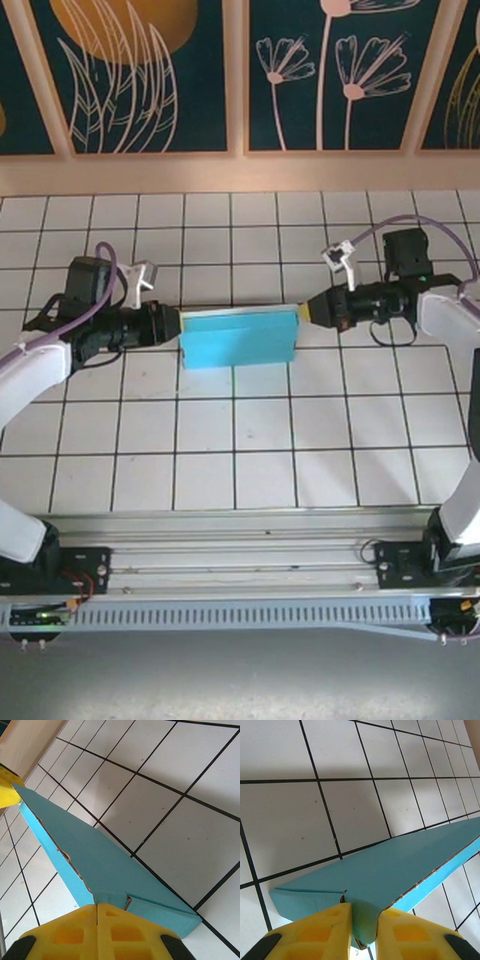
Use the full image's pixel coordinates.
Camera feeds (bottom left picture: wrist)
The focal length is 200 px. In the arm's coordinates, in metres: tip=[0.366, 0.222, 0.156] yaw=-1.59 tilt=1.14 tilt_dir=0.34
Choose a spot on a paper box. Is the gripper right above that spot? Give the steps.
Paper box: at (97, 855)
Going straight down, the gripper lands at: (187, 939)
Gap right in the image ≈ -0.030 m
Gap up in the image ≈ 0.060 m
Image right, in the arm's axes = (cos(yaw), sin(yaw)) = (cos(-1.59), sin(-1.59)) = (-0.019, -1.000)
Image up, in the arm's axes = (-sin(yaw), cos(yaw)) = (1.000, -0.019)
Move = gap right × image right + gap up × image up = -0.030 × (-0.019, -1.000) + 0.060 × (1.000, -0.019) = (0.061, 0.029) m
Goal = tip + move = (0.366, 0.222) + (0.061, 0.029) = (0.427, 0.251) m
Distance to move = √(0.061² + 0.029²) = 0.068 m
Lined up (within 0.02 m)? 0.068 ≥ 0.02, so no
